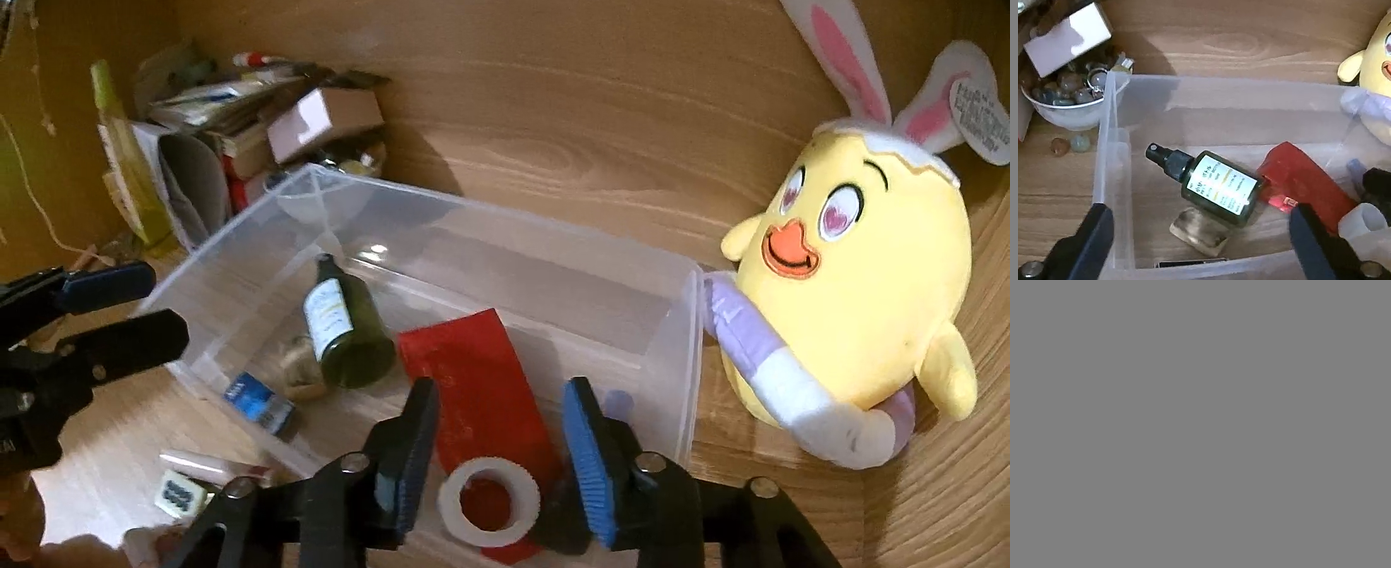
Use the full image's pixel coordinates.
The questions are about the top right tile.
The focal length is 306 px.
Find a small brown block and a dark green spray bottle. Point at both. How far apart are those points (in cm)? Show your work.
Small brown block: at (1200, 231), depth ≈ 20.7 cm
Dark green spray bottle: at (1220, 189), depth ≈ 20.2 cm
Difference across the image ≈ 3.4 cm
Depth difference = 20.7 − 20.2 = 0.5 cm
Distance = √(difference across the image² + depth difference²) = √(3.4² + 0.5²) = 3.4 cm
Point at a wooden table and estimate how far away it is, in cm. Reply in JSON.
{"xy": [1252, 8], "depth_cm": 32.1}
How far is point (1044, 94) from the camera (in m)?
0.234
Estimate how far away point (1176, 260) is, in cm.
20.2
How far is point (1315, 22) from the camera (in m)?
0.344
